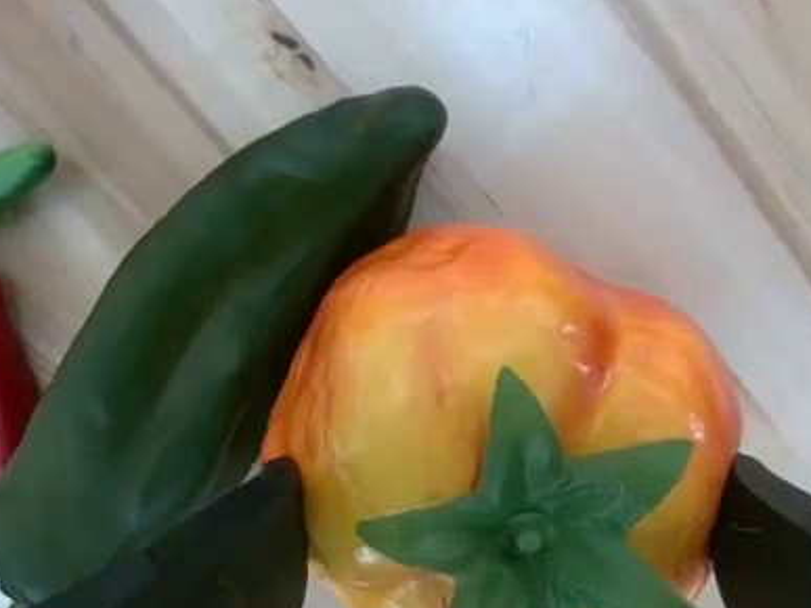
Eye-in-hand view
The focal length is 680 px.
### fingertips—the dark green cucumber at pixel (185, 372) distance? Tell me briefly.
Around 0.07 m, I'd say.

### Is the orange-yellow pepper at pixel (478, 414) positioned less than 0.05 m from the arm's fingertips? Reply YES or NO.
YES

